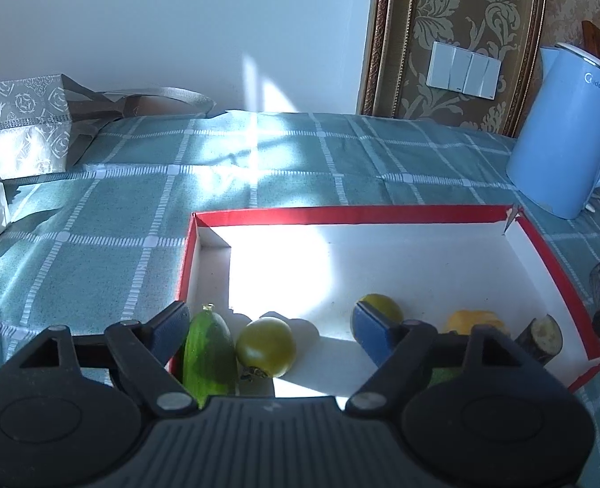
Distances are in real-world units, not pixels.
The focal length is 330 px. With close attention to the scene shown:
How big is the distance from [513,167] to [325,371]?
1.385 feet

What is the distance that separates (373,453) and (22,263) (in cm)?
31.0

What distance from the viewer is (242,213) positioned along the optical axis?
0.25 metres

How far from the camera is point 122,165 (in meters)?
0.33

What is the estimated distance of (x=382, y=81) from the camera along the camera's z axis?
1.714ft

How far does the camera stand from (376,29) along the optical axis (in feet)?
1.47

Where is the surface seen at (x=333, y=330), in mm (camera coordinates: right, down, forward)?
(23, 58, 217)

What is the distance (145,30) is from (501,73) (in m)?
0.71

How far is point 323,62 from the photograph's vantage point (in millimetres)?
560

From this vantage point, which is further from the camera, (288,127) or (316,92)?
(316,92)

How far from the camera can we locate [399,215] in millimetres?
277

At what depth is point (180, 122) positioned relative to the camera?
426mm

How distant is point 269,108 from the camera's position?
0.63m

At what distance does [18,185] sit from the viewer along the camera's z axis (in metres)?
0.29

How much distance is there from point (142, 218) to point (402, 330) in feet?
0.84

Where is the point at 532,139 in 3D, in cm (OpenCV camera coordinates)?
(33.4, -14.0, 36.8)

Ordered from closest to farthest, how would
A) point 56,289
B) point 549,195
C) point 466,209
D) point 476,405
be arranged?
point 476,405, point 56,289, point 466,209, point 549,195

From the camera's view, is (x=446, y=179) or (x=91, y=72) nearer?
(x=446, y=179)

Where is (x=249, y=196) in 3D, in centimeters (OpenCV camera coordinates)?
(-4.9, -4.6, 32.1)

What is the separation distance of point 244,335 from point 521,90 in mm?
743

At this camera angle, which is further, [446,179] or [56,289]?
[446,179]

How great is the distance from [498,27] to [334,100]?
392 millimetres

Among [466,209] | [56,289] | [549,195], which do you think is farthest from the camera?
[549,195]
